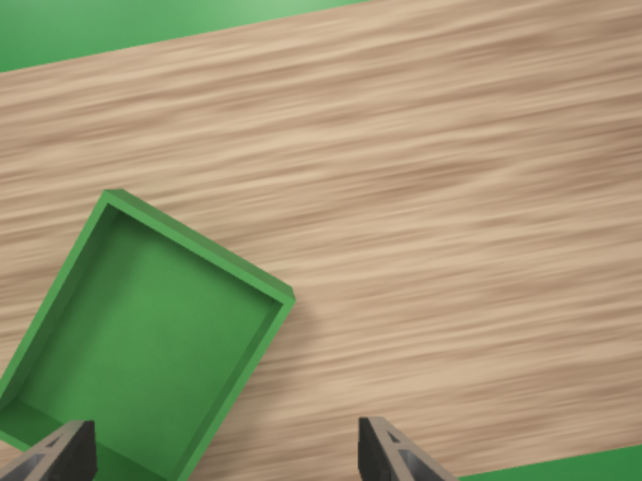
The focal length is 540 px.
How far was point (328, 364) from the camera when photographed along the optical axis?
26.7 cm

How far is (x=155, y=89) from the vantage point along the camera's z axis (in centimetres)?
24.3

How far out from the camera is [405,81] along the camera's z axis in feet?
0.84

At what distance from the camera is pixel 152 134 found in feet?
0.80

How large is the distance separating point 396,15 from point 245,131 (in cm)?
8.6

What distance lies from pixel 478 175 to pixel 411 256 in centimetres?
4.9

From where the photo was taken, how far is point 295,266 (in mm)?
259

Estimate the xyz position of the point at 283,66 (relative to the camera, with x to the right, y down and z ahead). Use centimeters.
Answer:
(-1.8, -8.0, 24.8)

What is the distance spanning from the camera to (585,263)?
0.28m

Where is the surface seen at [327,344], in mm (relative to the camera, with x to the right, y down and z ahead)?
(2, 51, 265)

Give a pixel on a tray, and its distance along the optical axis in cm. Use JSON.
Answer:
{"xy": [139, 349], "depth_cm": 25.2}

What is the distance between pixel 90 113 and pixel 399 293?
6.66 inches

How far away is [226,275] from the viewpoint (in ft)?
0.83

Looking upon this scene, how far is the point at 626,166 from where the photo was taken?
0.894 ft
